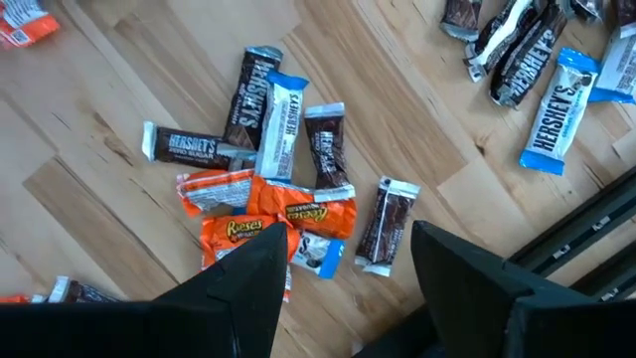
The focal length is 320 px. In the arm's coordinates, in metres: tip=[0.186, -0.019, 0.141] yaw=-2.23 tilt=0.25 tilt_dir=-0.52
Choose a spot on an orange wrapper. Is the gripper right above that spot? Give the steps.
Orange wrapper: pixel (325, 218)
Spot straight below the gripper: (344, 183)
Offset right in the picture: about -0.015 m
Offset up in the picture: about -0.027 m
Picture right, in the arm's axes = (cos(yaw), sin(yaw)) = (cos(-2.23), sin(-2.23)) = (-0.612, -0.790)
Picture up, in the arm's axes = (-sin(yaw), cos(yaw)) = (0.790, -0.612)
Move = offset right * picture right + offset up * picture up = -0.015 * (-0.612, -0.790) + (-0.027) * (0.790, -0.612) = (-0.012, 0.028) m
Goal = tip + move = (0.186, -0.019) + (-0.012, 0.028) = (0.174, 0.009) m
Length of the move = sqrt((-0.012)^2 + 0.028^2) = 0.030 m
Lined up (within 0.02 m)? 0.030 >= 0.02, so no
